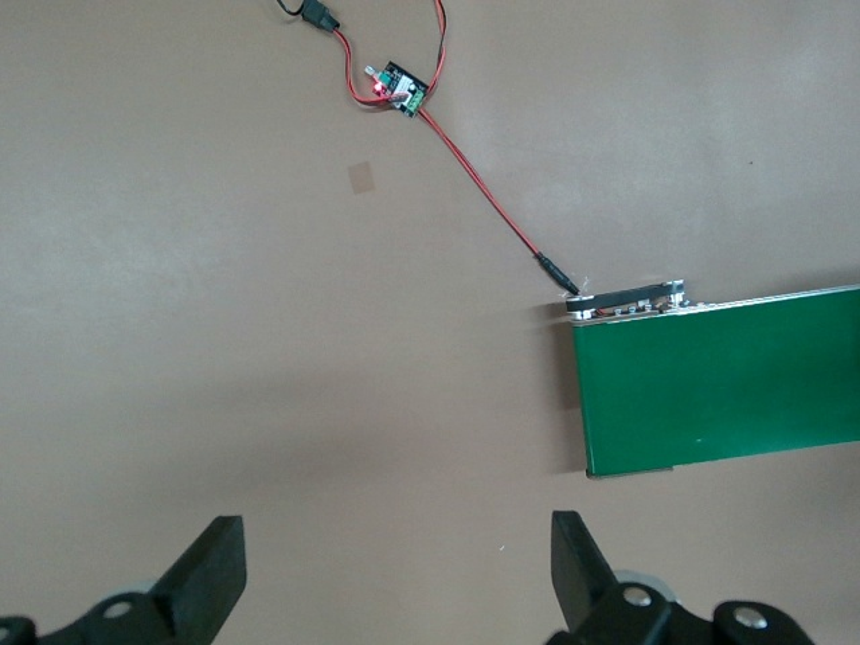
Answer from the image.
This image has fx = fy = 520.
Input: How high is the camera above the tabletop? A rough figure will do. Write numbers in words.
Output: Twenty-two inches
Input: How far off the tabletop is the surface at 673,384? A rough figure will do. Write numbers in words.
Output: Three inches
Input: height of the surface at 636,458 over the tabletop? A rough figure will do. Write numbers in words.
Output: Three inches
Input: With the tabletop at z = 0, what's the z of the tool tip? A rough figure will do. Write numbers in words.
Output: Sixteen inches
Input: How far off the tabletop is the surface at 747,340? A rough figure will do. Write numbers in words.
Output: Three inches
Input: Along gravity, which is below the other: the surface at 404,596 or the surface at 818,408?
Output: The surface at 404,596
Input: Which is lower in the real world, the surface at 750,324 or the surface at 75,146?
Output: The surface at 75,146
